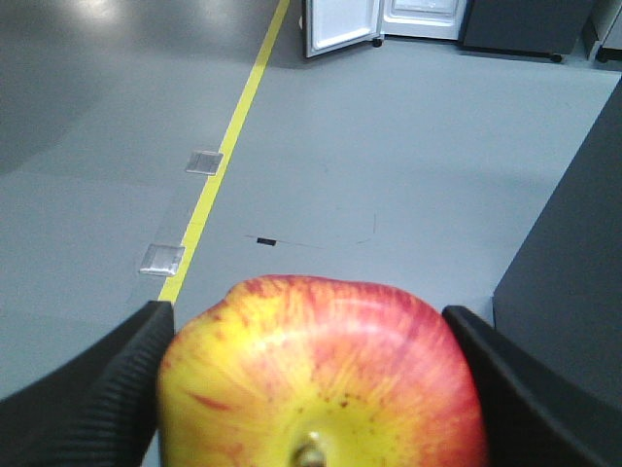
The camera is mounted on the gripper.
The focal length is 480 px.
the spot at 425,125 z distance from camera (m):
1.9
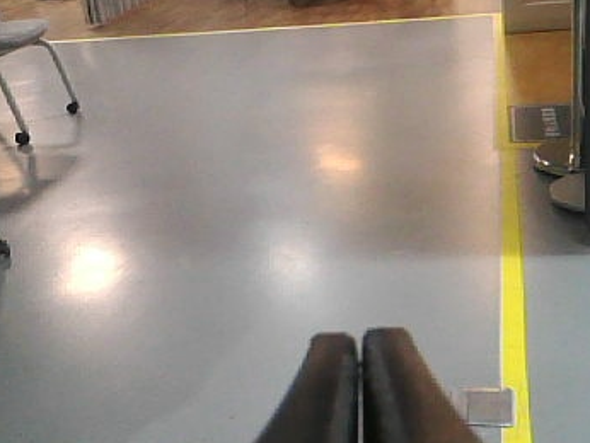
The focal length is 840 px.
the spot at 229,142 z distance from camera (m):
3.4
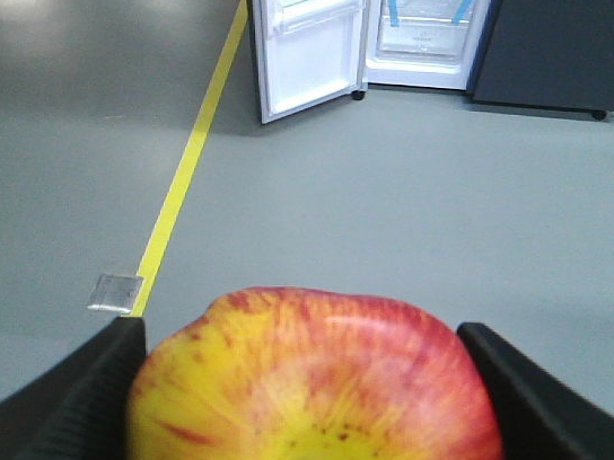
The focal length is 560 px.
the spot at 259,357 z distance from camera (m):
0.1
